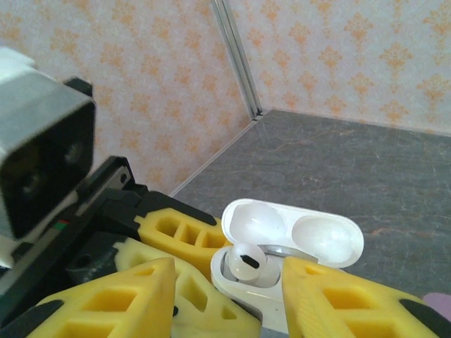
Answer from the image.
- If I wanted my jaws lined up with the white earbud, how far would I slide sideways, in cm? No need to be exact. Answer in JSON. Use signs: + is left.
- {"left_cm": -1}
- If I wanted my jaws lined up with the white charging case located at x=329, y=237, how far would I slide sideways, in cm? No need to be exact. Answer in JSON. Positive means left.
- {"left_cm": -4}
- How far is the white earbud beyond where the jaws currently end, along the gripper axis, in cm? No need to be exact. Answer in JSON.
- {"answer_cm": 1}
